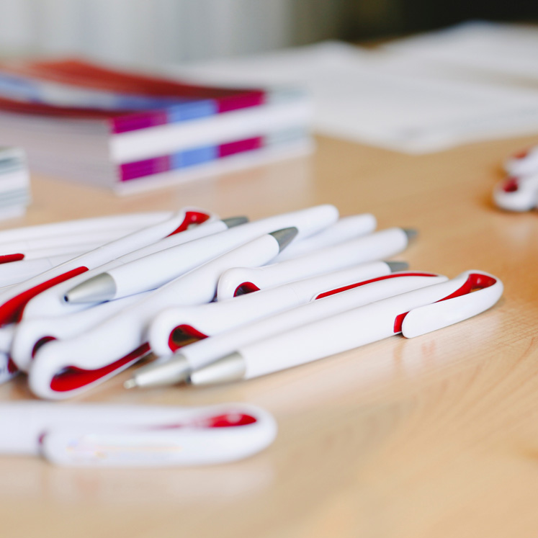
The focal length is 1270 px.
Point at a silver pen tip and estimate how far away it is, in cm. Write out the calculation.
Position in the image: (161, 372)
Opposite edges: (124, 384), (191, 366)
Size in pixels = sqrt((191 - 124)**2 + (384 - 366)**2) = 69 px
Physical size ~ 2.5 cm
Depth = focal length * physical size / size in pixels = 1270 * 2.5 / 69 = 46.0 cm
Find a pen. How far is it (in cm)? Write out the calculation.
Position in the image: (279, 326)
Opposite edges: (126, 381), (445, 277)
Size in pixels = sqrt((445 - 126)**2 + (381 - 277)**2) = 336 px
Physical size ~ 12.8 cm
Depth = focal length * physical size / size in pixels = 1270 * 12.8 / 336 = 48.4 cm
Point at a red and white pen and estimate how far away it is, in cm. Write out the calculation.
Position in the image: (132, 324)
Opposite edges: (31, 389), (293, 228)
Size in pixels = sqrt((293 - 31)**2 + (389 - 228)**2) = 308 px
Physical size ~ 11.3 cm
Depth = focal length * physical size / size in pixels = 1270 * 11.3 / 308 = 46.6 cm
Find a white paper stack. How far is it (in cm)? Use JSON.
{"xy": [405, 96], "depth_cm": 107.0}
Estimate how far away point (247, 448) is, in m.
0.432
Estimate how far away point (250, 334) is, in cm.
47.8
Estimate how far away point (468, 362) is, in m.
0.505
